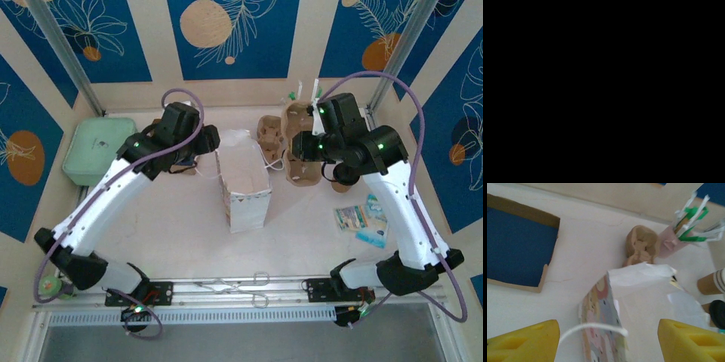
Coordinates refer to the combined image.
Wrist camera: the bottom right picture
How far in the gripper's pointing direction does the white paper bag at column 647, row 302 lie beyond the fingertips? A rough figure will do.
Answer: Around 32 centimetres forward.
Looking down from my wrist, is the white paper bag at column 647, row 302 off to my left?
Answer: No
